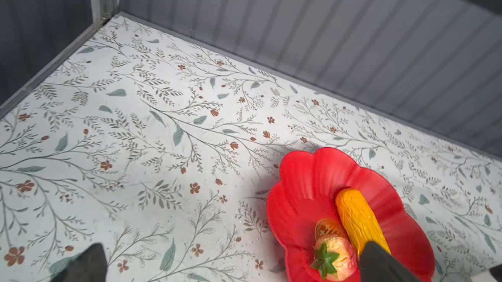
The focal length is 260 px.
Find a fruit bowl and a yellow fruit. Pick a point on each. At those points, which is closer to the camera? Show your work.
Fruit bowl: pixel (314, 176), depth ≈ 42.6 cm
Yellow fruit: pixel (358, 217), depth ≈ 38.1 cm
Comparison: 38.1 < 42.6
Closer to the camera: yellow fruit
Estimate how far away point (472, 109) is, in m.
0.64
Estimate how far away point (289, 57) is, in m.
0.64
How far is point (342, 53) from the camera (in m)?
0.61
